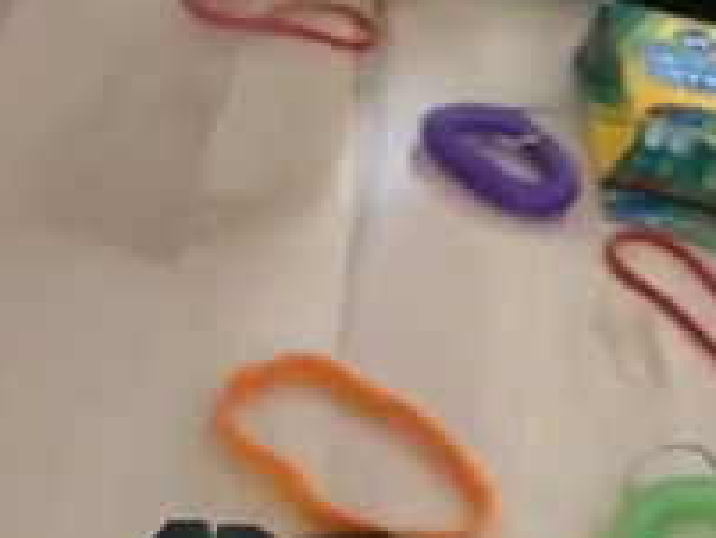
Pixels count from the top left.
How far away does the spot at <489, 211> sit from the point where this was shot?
0.380 m
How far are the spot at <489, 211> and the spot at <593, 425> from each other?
0.091 m
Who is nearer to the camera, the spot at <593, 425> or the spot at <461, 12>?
the spot at <593, 425>
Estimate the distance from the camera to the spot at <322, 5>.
0.460 m
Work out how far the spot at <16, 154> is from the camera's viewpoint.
0.325 m
